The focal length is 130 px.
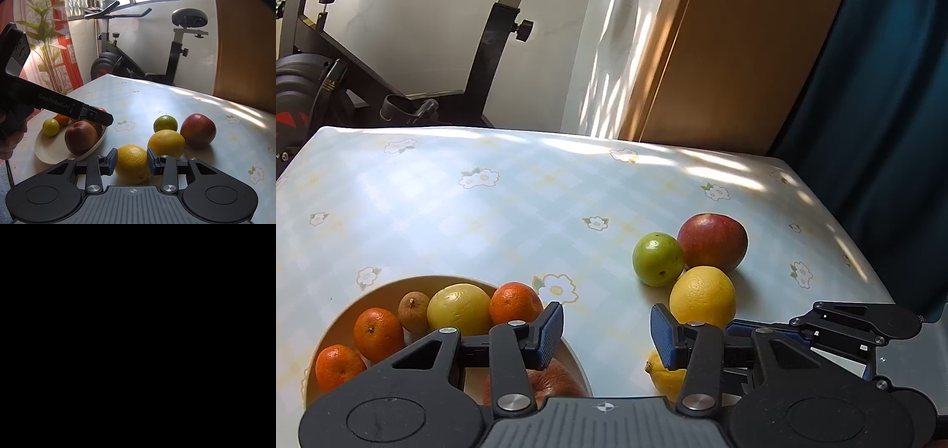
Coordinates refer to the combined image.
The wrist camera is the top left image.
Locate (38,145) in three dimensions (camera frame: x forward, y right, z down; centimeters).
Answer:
(25.1, -23.3, 6.0)

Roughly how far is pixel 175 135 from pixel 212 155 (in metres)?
0.094

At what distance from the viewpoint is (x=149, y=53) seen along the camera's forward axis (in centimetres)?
105.1

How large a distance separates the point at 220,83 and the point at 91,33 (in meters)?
1.357

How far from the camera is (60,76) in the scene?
2.435 ft

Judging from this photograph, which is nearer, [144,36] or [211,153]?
[211,153]

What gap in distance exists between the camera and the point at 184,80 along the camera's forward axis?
103.1 cm

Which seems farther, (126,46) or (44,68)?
(126,46)

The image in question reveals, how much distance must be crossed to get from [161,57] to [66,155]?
1.077 metres

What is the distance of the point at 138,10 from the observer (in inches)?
31.99

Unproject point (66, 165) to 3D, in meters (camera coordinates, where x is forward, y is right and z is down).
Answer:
(0.077, -0.047, 0.031)

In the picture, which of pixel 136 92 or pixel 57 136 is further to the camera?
pixel 136 92

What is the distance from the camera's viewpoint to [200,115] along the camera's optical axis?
0.207 meters

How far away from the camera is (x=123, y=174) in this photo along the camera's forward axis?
0.165 meters

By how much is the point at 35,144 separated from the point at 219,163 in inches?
15.70

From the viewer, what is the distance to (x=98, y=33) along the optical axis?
3.829 feet

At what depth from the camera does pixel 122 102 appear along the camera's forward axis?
387 mm
